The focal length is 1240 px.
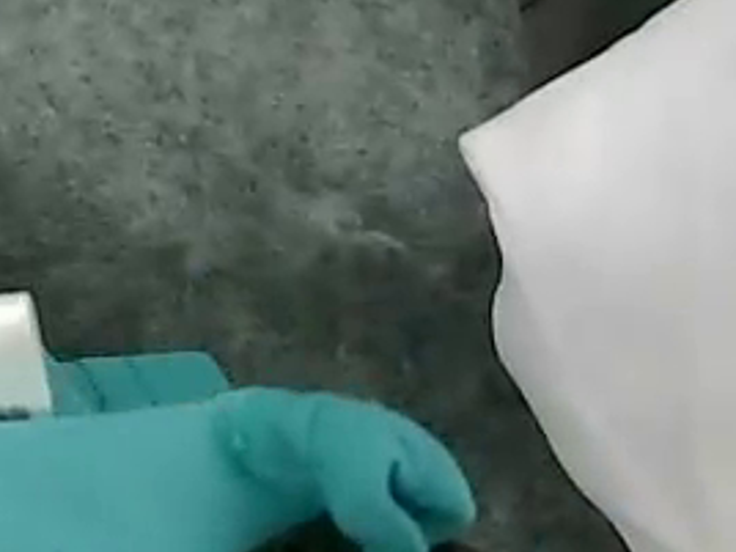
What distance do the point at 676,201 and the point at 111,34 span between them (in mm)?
93

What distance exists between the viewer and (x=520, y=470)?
0.197m

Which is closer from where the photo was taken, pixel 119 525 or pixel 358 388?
pixel 119 525

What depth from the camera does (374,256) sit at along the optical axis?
200mm

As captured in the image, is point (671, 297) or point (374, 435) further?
point (671, 297)

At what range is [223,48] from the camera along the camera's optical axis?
20.2 cm

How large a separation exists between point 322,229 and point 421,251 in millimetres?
16

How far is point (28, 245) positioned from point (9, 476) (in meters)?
0.065

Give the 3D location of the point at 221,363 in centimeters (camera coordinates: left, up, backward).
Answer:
(2.3, -1.4, -19.6)

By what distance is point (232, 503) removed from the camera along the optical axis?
0.139m

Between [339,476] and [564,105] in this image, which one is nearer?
[339,476]

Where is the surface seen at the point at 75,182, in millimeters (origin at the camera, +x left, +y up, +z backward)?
(46, 15, -198)

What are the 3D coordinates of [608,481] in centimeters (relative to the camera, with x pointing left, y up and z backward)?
(-3.3, -2.8, -16.9)

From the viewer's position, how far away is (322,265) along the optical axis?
0.654 feet

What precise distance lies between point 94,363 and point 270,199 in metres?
0.039

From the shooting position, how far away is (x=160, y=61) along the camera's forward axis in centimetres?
20.2

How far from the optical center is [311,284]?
0.652 ft

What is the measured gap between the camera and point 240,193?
200 millimetres

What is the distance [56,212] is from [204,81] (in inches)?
1.23

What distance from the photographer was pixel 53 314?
19.6 cm

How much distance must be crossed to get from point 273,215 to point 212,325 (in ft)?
0.065
